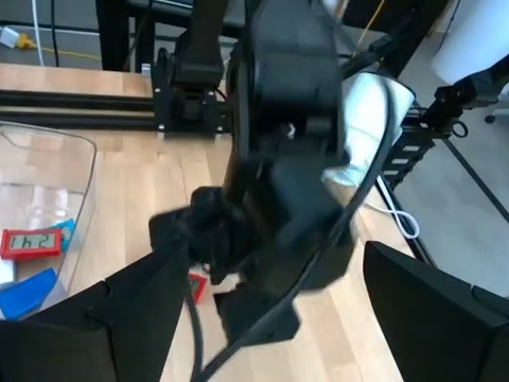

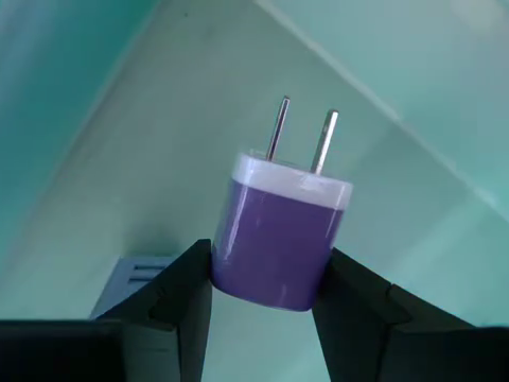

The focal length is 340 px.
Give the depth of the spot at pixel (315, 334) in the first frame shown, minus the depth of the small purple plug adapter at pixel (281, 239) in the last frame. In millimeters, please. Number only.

380

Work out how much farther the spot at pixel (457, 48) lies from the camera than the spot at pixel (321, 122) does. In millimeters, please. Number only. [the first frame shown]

2793

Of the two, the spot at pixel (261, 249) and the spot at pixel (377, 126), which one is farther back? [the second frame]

spot at pixel (377, 126)

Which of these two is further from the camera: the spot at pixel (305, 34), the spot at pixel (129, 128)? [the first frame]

spot at pixel (129, 128)

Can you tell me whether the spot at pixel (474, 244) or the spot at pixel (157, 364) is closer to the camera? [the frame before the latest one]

spot at pixel (157, 364)

